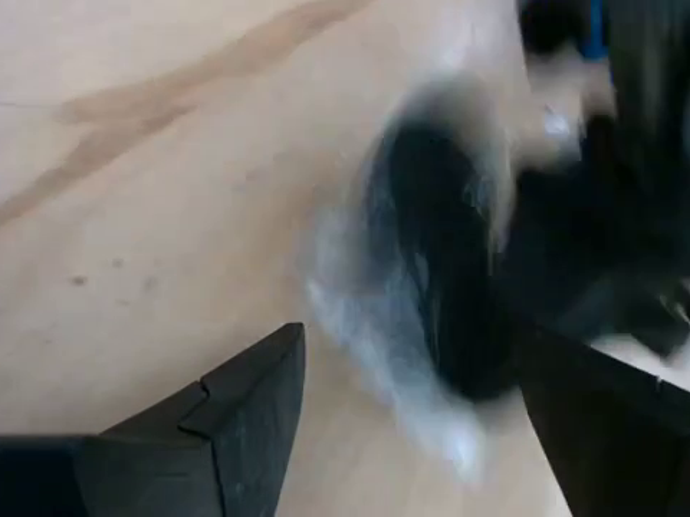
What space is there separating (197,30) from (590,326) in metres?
0.117

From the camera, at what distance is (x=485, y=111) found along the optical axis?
17.6 cm

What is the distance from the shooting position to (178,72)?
0.096m

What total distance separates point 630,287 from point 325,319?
0.075 meters

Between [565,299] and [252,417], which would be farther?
[565,299]

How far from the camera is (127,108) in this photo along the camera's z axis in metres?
0.088

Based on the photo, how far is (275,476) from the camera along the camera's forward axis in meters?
0.084

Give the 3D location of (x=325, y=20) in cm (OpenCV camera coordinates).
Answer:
(-0.5, -6.5, 13.0)

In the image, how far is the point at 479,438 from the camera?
0.132m

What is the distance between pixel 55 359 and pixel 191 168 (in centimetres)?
4.1

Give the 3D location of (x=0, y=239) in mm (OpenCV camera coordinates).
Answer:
(-51, -3, 71)

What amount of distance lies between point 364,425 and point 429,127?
9.2cm

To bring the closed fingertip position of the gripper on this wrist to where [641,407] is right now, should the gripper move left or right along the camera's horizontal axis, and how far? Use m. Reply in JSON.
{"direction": "right", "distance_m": 0.027}

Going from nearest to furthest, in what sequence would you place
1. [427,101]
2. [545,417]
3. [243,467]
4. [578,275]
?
1. [243,467]
2. [545,417]
3. [578,275]
4. [427,101]

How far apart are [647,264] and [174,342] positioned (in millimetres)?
106

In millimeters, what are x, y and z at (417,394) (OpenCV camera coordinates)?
(18, 34, 118)

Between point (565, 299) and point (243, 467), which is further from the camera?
point (565, 299)

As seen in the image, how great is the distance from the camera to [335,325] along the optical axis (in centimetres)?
10.7

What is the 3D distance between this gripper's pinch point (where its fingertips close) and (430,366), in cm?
2.0

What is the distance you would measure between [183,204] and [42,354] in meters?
0.034

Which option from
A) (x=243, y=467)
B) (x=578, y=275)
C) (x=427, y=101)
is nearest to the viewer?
(x=243, y=467)

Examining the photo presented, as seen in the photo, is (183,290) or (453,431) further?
(453,431)

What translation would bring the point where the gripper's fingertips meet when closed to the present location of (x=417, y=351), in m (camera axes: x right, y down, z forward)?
(0.004, 0.005, 0.013)

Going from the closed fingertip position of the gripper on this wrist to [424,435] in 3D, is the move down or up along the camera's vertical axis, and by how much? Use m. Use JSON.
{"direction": "down", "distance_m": 0.025}

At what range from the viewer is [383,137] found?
13.3cm

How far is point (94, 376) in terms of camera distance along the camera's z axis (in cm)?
7.5

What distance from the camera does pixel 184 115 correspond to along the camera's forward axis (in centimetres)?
9.5
